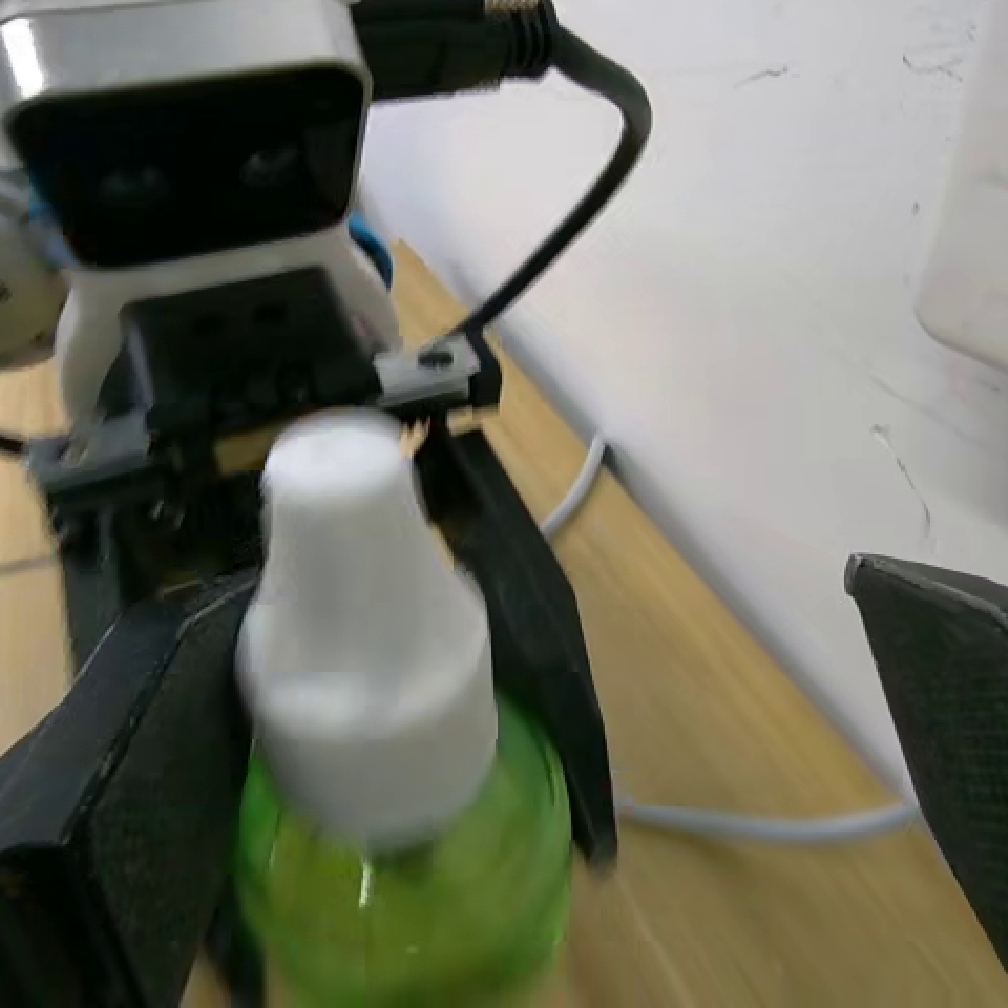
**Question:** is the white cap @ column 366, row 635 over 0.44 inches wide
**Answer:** yes

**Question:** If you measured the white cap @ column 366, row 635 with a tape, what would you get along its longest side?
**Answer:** 1.8 inches

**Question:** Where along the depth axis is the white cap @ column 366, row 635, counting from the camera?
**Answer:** 3.1 inches

